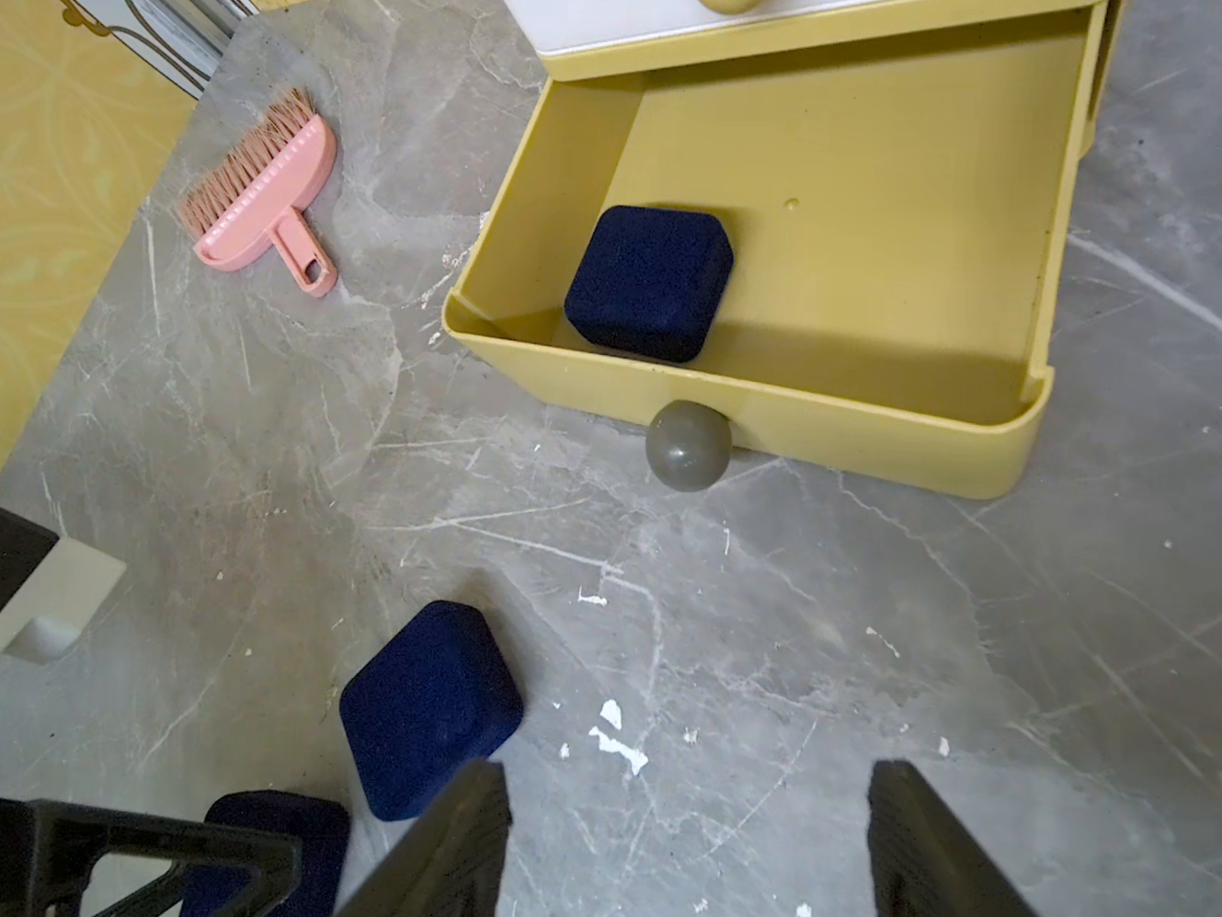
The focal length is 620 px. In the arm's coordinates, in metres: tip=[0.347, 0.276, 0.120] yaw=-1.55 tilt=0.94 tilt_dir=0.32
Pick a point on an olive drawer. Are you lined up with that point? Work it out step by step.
Olive drawer: at (874, 171)
Where the gripper would land if lowered vertically: (812, 767)
Offset right in the image ~ 0.042 m
Offset up in the image ~ 0.203 m
Image right, in the arm's axes = (cos(yaw), sin(yaw)) = (cos(-1.55), sin(-1.55)) = (0.021, -1.000)
Image up, in the arm's axes = (-sin(yaw), cos(yaw)) = (1.000, 0.021)
Move = offset right * image right + offset up * image up = 0.042 * (0.021, -1.000) + 0.203 * (1.000, 0.021) = (0.204, -0.038) m
Target = tip + move = (0.347, 0.276) + (0.204, -0.038) = (0.551, 0.238) m
Distance to move = sqrt(0.204**2 + (-0.038)**2) = 0.208 m
Lined up (within 0.02 m)? 0.208 >= 0.02, so no
